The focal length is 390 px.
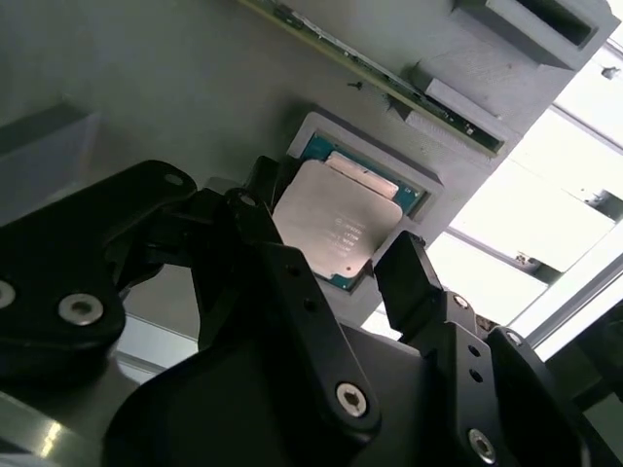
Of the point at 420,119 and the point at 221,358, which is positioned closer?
the point at 221,358

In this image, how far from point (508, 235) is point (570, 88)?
0.210 feet

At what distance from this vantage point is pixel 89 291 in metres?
0.07

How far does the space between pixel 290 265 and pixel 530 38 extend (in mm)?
92

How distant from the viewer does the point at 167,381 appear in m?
0.06

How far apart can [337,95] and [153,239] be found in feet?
0.26

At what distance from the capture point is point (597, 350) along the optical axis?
3.888ft

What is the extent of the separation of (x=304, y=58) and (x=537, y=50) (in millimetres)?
72

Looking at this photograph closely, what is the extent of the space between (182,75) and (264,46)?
1.23 inches

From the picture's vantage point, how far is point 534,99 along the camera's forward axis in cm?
13.6

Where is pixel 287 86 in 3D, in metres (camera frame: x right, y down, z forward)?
(-0.008, -0.051, 0.137)

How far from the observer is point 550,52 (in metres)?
0.11

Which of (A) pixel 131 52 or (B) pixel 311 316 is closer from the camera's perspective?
(B) pixel 311 316

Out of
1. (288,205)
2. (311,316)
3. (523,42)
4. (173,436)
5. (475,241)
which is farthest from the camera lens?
(475,241)

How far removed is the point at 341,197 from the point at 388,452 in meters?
0.09

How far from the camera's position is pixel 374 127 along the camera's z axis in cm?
14.3

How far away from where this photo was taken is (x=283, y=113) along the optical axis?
142 mm

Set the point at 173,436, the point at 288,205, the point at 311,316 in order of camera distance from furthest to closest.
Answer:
1. the point at 288,205
2. the point at 311,316
3. the point at 173,436

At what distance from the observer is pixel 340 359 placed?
71 mm

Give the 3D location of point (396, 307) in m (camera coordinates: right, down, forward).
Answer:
(0.031, 0.027, 0.136)

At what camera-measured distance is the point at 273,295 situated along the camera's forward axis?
0.08 meters

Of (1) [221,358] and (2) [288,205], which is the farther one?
(2) [288,205]

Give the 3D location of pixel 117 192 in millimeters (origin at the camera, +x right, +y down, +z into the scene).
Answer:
(-47, -9, 93)
